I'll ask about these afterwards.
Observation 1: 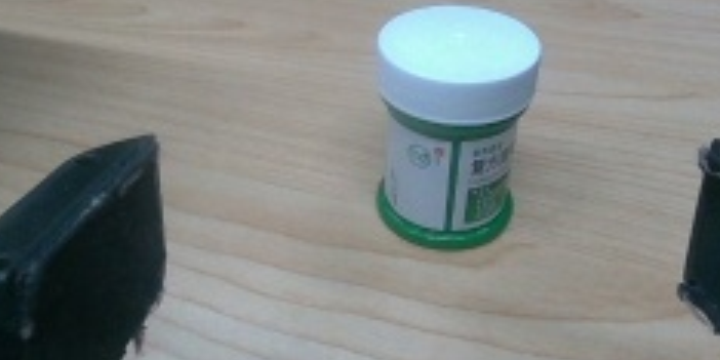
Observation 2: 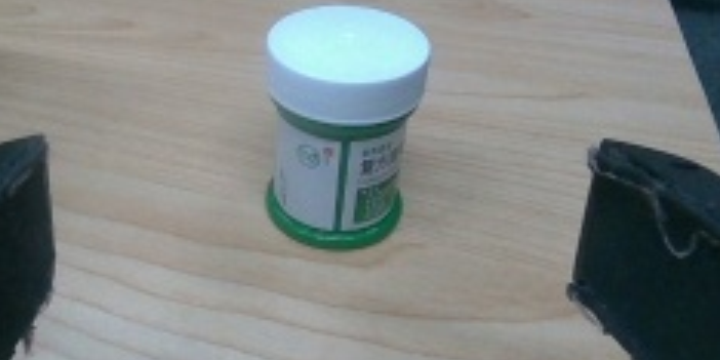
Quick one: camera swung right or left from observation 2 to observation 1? Left
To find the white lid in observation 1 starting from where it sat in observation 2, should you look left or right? Right
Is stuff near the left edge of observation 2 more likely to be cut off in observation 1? No
